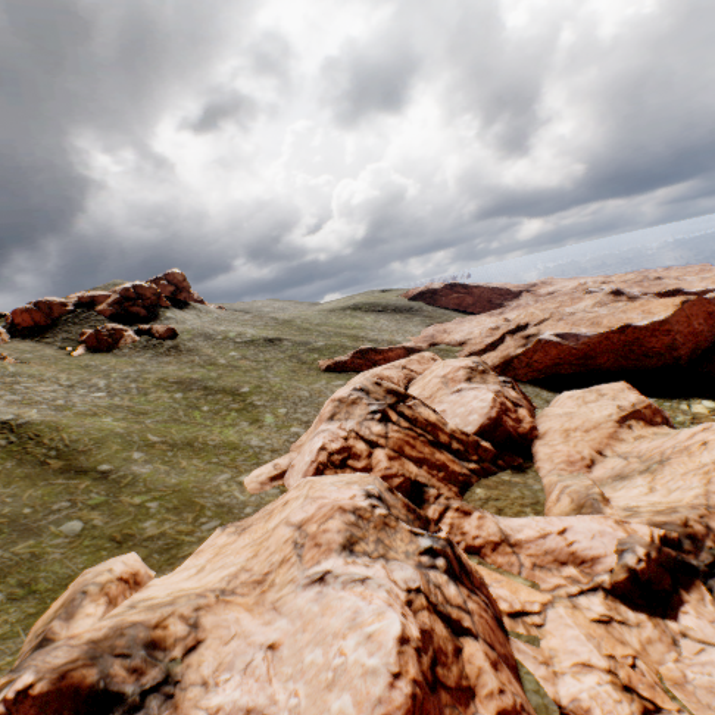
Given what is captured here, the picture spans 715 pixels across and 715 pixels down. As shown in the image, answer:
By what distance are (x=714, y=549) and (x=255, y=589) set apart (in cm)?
2463

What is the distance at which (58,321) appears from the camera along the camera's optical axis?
68874 millimetres

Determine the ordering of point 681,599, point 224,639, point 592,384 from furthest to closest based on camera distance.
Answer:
point 592,384 → point 681,599 → point 224,639

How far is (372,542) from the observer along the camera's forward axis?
20.5 meters

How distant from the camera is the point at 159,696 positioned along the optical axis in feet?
52.6

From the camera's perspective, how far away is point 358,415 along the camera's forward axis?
36.4 metres

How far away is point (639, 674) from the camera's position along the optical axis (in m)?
20.8

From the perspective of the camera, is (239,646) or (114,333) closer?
(239,646)

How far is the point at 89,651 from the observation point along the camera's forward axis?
16895 mm

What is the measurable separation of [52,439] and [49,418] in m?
3.87

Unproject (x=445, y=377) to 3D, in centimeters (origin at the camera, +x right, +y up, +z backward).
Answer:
(907, -210, -5025)

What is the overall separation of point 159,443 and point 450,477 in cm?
2330

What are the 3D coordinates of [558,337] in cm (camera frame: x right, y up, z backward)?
(2547, 253, -6185)

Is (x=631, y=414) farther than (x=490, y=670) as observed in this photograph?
Yes

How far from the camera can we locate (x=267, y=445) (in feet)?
133

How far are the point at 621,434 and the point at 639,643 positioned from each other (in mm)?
22543

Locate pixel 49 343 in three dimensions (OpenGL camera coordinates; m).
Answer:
(-43.79, 1.91, -64.09)

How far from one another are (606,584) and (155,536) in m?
24.7

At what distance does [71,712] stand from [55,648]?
8.38ft

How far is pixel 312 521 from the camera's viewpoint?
22.1m

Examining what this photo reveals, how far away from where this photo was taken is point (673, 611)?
24.1 meters

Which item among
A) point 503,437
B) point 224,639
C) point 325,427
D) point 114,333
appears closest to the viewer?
point 224,639
